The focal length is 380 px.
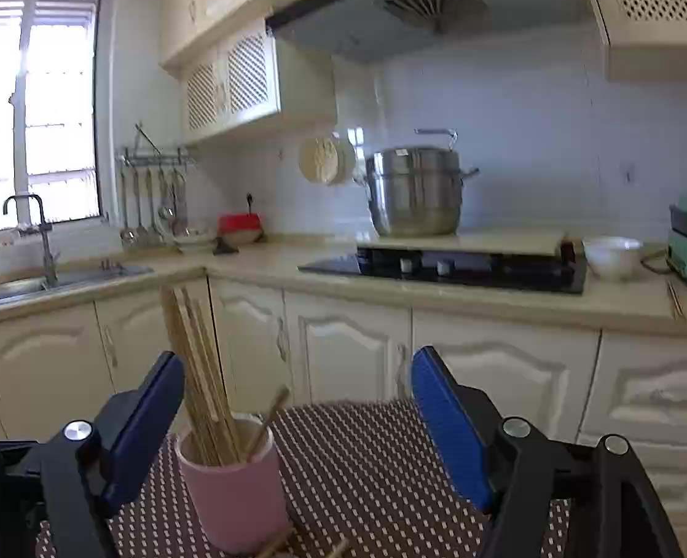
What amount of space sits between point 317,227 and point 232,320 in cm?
63.4

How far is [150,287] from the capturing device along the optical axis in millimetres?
1128

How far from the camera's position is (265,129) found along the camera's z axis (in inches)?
61.43

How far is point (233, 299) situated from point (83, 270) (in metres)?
0.764

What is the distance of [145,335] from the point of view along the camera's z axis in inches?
44.00

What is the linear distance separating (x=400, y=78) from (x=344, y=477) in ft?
4.355

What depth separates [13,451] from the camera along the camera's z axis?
0.184ft

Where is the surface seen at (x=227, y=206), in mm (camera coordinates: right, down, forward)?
(-615, -388, 1939)

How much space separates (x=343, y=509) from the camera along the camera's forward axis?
12.65 inches

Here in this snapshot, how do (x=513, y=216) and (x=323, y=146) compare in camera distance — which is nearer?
(x=513, y=216)

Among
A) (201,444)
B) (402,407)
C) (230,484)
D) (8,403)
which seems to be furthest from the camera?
(8,403)

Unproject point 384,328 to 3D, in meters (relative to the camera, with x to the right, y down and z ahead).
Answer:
(0.093, 0.112, 0.854)

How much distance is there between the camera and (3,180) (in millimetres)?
1113

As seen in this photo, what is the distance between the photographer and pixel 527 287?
729 mm

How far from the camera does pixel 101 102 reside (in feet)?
4.564

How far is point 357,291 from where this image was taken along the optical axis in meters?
0.872

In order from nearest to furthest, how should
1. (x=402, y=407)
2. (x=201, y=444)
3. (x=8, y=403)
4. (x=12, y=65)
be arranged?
(x=201, y=444) < (x=402, y=407) < (x=8, y=403) < (x=12, y=65)

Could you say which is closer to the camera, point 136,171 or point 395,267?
point 395,267

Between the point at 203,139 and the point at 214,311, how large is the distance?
2.790 feet

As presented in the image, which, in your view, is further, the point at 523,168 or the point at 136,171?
the point at 136,171

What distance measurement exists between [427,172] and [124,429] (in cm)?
97.1

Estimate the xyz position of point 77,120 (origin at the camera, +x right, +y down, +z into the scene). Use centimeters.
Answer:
(-124.0, -74.1, 135.7)

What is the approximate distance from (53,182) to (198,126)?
75.2 centimetres
